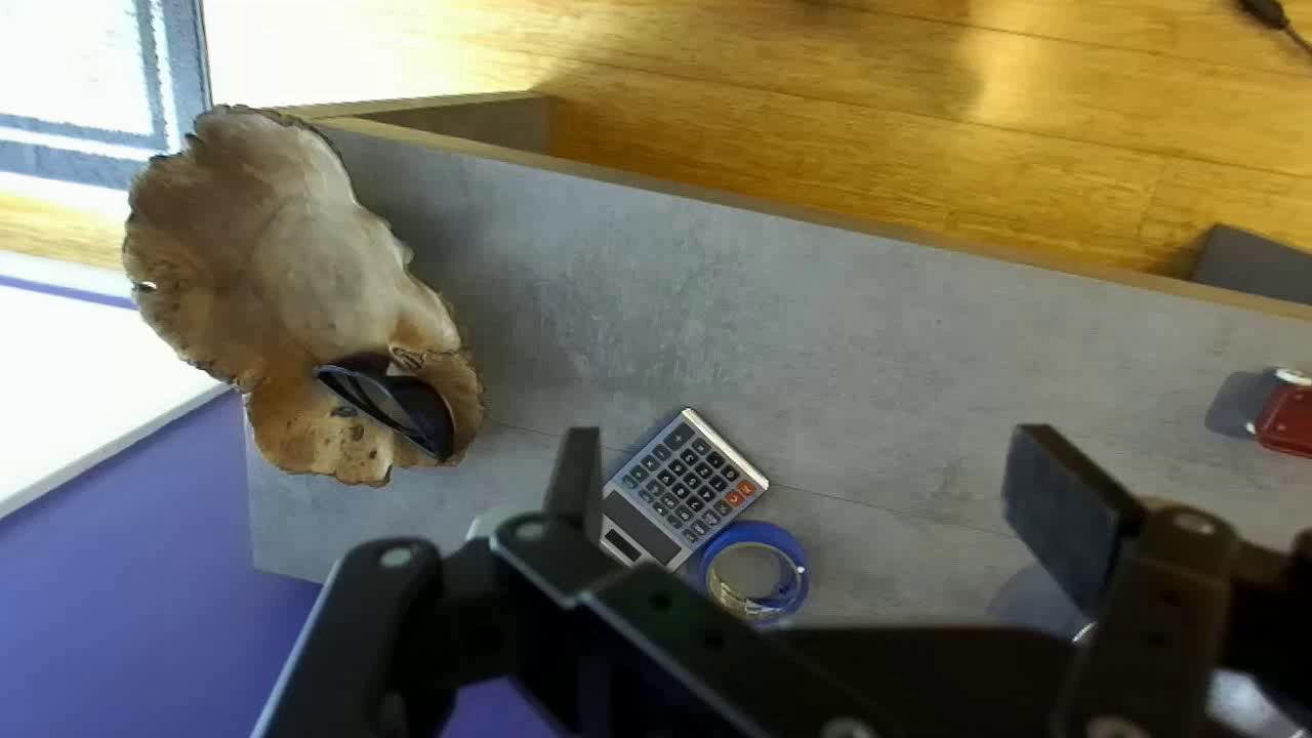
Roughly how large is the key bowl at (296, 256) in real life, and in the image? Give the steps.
Physical size ≈ 29.3 cm
Edges: (179, 152), (409, 467)
Apparent size = √((409 - 179)² + (467 - 152)²) = 390 px
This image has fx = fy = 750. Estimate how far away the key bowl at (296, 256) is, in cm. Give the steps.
Depth = focal length · physical size / apparent size = 750 · 29.3 / 390 = 56.3 cm
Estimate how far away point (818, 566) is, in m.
0.659
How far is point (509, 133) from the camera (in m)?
1.089
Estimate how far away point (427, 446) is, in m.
0.605
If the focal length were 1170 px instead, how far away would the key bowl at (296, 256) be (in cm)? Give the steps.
Depth = focal length · physical size / apparent size = 1170 · 29.3 / 390 = 87.9 cm
